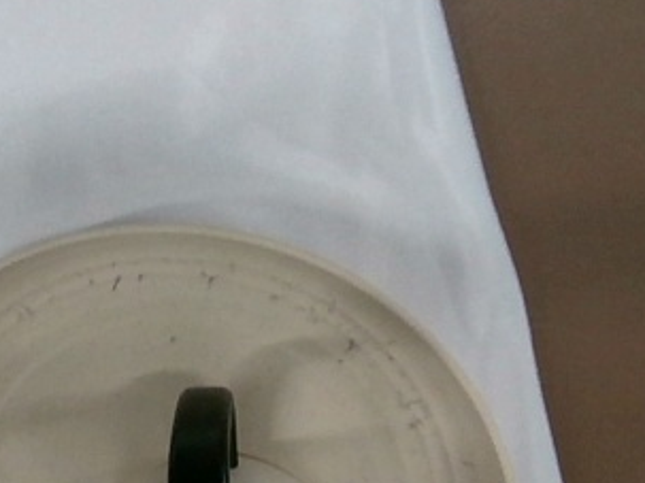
**Question:** How far is the black handle at pixel (203, 477) from me, looking through this camera?
**Answer:** 21.9 centimeters

**Question:** Along the viewing direction, how far away is the surface at (150, 435)?
**Answer:** 29.0 centimeters

**Question:** How far is the surface at (584, 330) from the black handle at pixel (203, 477)?
**Answer:** 14.8 centimeters

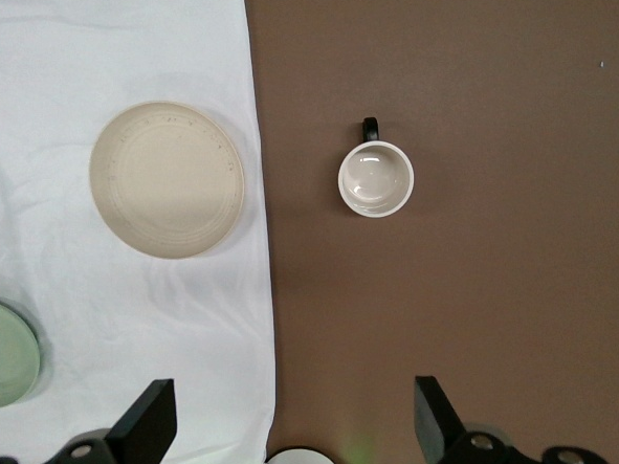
**Question:** How far is the gray plate at pixel (167, 179) from me, looking through this camera?
**Answer:** 60.7 centimeters

**Question:** Along the viewing direction, how far away is the mug at pixel (376, 179)?
**Answer:** 59.1 centimeters

**Question:** How far is the mug at pixel (376, 179) from the gray plate at pixel (167, 179)?
**Answer:** 30.9 centimeters

